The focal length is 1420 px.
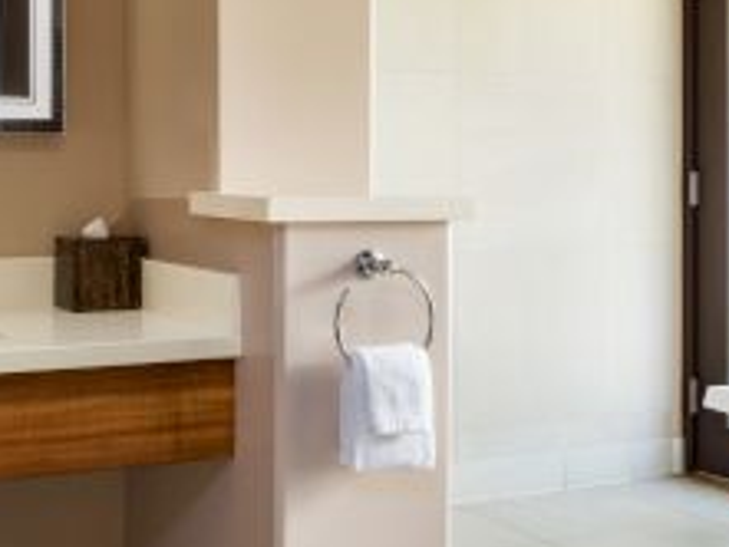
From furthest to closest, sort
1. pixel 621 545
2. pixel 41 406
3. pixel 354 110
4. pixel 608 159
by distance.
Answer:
pixel 608 159, pixel 621 545, pixel 354 110, pixel 41 406

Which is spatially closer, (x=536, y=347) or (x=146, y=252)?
(x=146, y=252)

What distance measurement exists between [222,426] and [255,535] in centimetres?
20

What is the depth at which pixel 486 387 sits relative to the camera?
4.75m

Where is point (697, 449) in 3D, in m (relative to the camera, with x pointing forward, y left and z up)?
(5.09, -1.20, -0.64)

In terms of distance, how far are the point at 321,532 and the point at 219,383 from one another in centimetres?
31

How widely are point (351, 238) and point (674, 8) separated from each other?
122 inches

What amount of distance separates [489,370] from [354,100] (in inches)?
87.8

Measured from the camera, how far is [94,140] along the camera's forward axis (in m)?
2.95

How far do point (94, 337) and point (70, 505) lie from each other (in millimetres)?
674

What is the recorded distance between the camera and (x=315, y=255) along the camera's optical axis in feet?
7.44

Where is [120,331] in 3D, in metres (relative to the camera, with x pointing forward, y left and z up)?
(2.47, 0.42, -0.10)

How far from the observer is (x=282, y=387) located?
2.26 metres

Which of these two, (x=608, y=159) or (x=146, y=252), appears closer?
(x=146, y=252)

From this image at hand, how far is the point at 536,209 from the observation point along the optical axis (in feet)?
15.8

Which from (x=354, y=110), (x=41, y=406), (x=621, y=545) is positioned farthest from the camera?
(x=621, y=545)

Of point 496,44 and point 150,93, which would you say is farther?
point 496,44

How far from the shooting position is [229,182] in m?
2.55

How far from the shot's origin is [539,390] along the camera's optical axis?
15.9ft

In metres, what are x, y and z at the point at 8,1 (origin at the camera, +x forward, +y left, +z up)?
(2.81, 0.70, 0.53)

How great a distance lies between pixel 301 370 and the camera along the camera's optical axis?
7.43 ft

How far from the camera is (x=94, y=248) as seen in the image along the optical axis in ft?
9.17

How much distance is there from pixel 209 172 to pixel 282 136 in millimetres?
149
